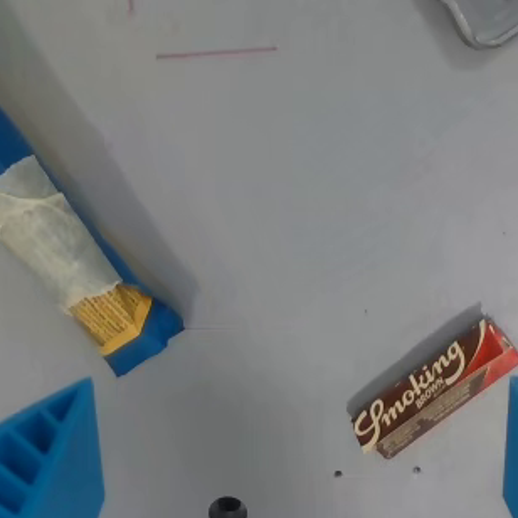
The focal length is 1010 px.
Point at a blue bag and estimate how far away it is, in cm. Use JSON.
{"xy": [17, 194], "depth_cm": 37.8}
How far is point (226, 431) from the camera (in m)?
0.46
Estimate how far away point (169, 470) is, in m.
0.47
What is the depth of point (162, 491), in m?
0.47
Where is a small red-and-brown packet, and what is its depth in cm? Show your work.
Pixel: (434, 394)
Edge pixels: (362, 445), (506, 337)
Size in the image = √((506 − 362)² + (445 − 337)²) = 180 px
Real size ≈ 7.6 cm
Depth = focal length × real size / size in the image = 1010 × 7.6 / 180 = 42.6 cm
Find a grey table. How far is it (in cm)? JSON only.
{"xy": [308, 202], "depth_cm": 41.2}
